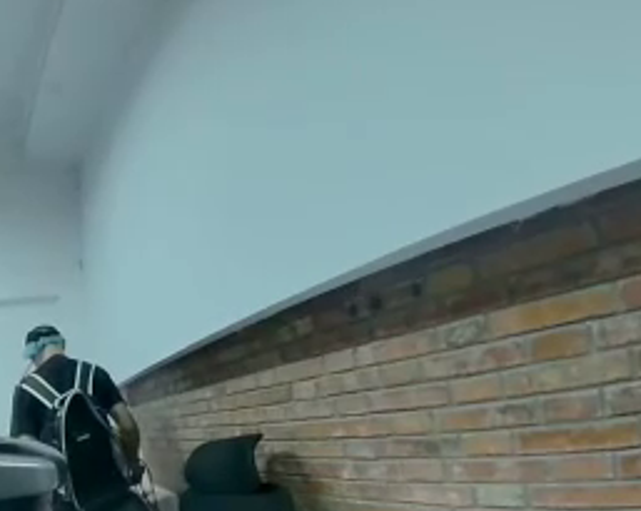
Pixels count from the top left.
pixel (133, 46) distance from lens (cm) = 211.6
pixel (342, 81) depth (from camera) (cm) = 79.2
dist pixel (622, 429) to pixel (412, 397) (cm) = 44.7
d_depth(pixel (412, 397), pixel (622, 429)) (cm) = 33.5
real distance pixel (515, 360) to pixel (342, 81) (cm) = 66.2
